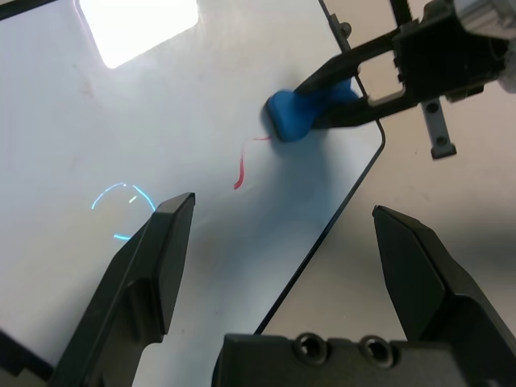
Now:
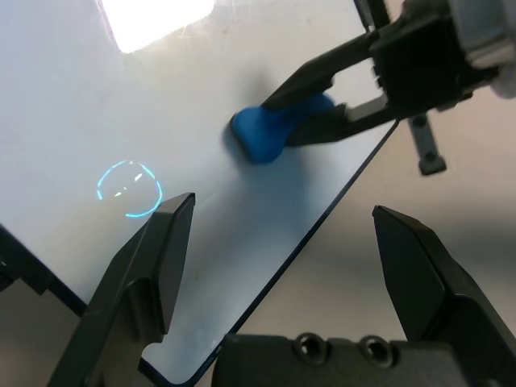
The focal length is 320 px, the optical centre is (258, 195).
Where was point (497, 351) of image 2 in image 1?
on the gripper
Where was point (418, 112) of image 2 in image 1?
moved
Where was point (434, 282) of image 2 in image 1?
on the gripper
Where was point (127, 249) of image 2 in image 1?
on the gripper
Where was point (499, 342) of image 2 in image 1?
on the gripper
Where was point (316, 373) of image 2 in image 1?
on the gripper
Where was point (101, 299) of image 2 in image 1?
on the gripper
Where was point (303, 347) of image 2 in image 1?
on the gripper
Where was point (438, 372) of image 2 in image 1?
on the gripper
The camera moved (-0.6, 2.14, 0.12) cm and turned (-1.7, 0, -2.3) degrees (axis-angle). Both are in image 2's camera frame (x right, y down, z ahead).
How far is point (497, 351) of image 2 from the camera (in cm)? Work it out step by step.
Same point in image 1: it moves with the camera, so can't triangulate
Estimated depth ≈ 6.9 cm
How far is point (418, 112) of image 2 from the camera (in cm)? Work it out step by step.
Same point in image 1: it moved, so can't triangulate
Estimated depth ≈ 16.4 cm
